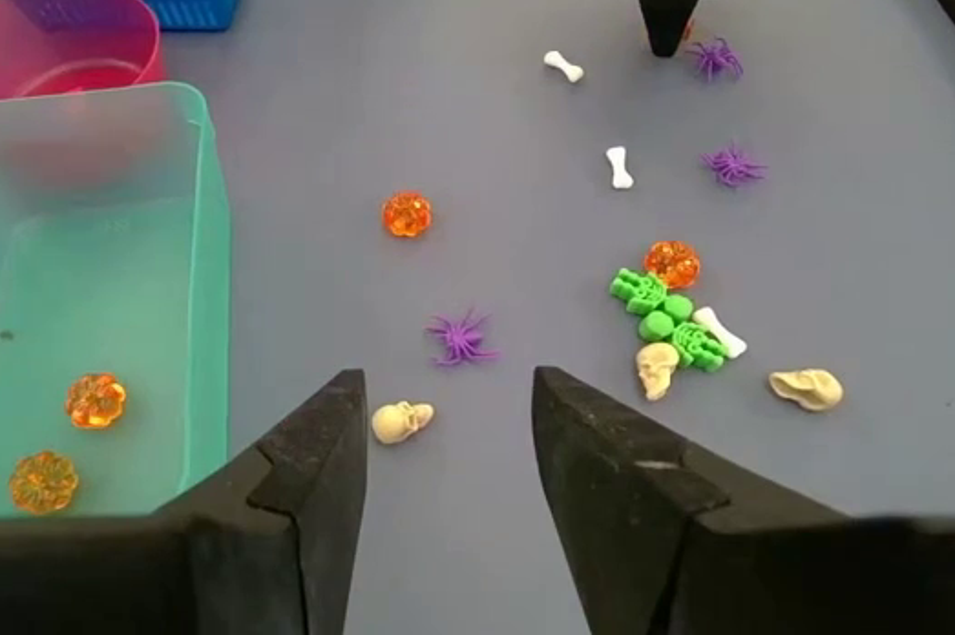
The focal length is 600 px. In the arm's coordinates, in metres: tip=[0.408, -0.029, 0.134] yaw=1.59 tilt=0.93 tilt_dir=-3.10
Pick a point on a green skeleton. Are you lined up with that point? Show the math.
Green skeleton: pixel (667, 320)
Where the gripper would land, going straight down: (430, 548)
Gap right in the image ≈ 0.104 m
Gap up in the image ≈ 0.089 m
Image right, in the arm's axes = (cos(yaw), sin(yaw)) = (cos(1.59), sin(1.59)) = (-0.019, 1.000)
Image up, in the arm's axes = (-sin(yaw), cos(yaw)) = (-1.000, -0.019)
Move = gap right * image right + gap up * image up = 0.104 * (-0.019, 1.000) + 0.089 * (-1.000, -0.019) = (-0.091, 0.102) m
Target = tip + move = (0.408, -0.029) + (-0.091, 0.102) = (0.317, 0.073) m
Distance to move = sqrt((-0.091)^2 + 0.102^2) = 0.137 m
Lined up (within 0.02 m)? 0.137 >= 0.02, so no
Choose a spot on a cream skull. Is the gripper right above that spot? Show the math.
Cream skull: pixel (400, 420)
Where the gripper would land, going straight down: (430, 548)
Gap right in the image ≈ -0.010 m
Gap up in the image ≈ 0.045 m
Image right, in the arm's axes = (cos(yaw), sin(yaw)) = (cos(1.59), sin(1.59)) = (-0.019, 1.000)
Image up, in the arm's axes = (-sin(yaw), cos(yaw)) = (-1.000, -0.019)
Move = gap right * image right + gap up * image up = -0.010 * (-0.019, 1.000) + 0.045 * (-1.000, -0.019) = (-0.045, -0.011) m
Target = tip + move = (0.408, -0.029) + (-0.045, -0.011) = (0.363, -0.040) m
Distance to move = sqrt((-0.045)^2 + (-0.011)^2) = 0.046 m
Lined up (within 0.02 m)? 0.046 >= 0.02, so no
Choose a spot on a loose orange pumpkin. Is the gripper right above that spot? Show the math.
Loose orange pumpkin: pixel (408, 214)
Where the gripper would land, going straight down: (430, 548)
Gap right in the image ≈ -0.006 m
Gap up in the image ≈ 0.151 m
Image right, in the arm's axes = (cos(yaw), sin(yaw)) = (cos(1.59), sin(1.59)) = (-0.019, 1.000)
Image up, in the arm's axes = (-sin(yaw), cos(yaw)) = (-1.000, -0.019)
Move = gap right * image right + gap up * image up = -0.006 * (-0.019, 1.000) + 0.151 * (-1.000, -0.019) = (-0.151, -0.009) m
Target = tip + move = (0.408, -0.029) + (-0.151, -0.009) = (0.257, -0.038) m
Distance to move = sqrt((-0.151)^2 + (-0.009)^2) = 0.151 m
Lined up (within 0.02 m)? 0.151 >= 0.02, so no
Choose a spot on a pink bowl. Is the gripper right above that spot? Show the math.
Pink bowl: pixel (42, 48)
Where the gripper would land, going straight down: (430, 548)
Gap right in the image ≈ -0.219 m
Gap up in the image ≈ 0.269 m
Image right, in the arm's axes = (cos(yaw), sin(yaw)) = (cos(1.59), sin(1.59)) = (-0.019, 1.000)
Image up, in the arm's axes = (-sin(yaw), cos(yaw)) = (-1.000, -0.019)
Move = gap right * image right + gap up * image up = -0.219 * (-0.019, 1.000) + 0.269 * (-1.000, -0.019) = (-0.265, -0.224) m
Target = tip + move = (0.408, -0.029) + (-0.265, -0.224) = (0.143, -0.253) m
Distance to move = sqrt((-0.265)^2 + (-0.224)^2) = 0.347 m
Lined up (within 0.02 m)? 0.347 >= 0.02, so no
